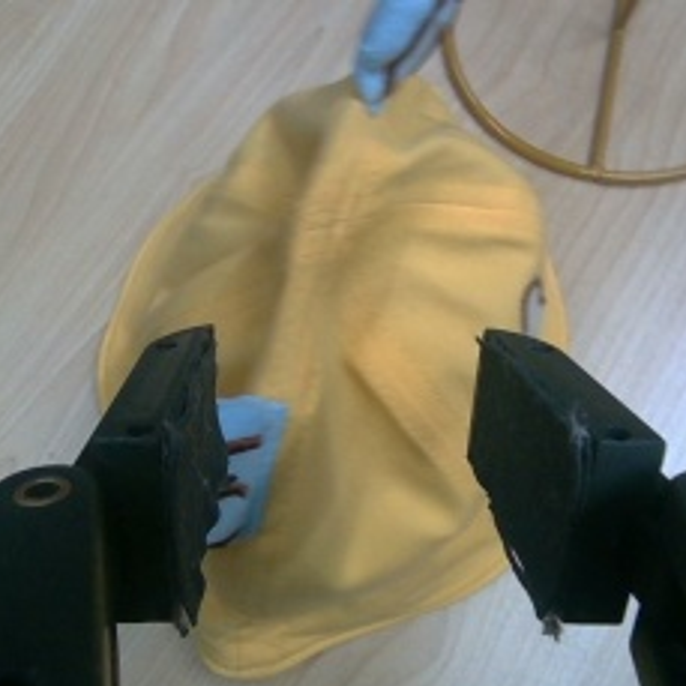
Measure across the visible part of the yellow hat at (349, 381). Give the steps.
Actual size: about 18.2 cm
Opposite edges: (249, 132), (440, 607)
Size in the image = sqrt((440 - 249)^2 + (607 - 132)^2) = 512 px
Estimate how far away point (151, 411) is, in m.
0.081
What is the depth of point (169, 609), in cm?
8.0
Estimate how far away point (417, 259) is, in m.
0.173
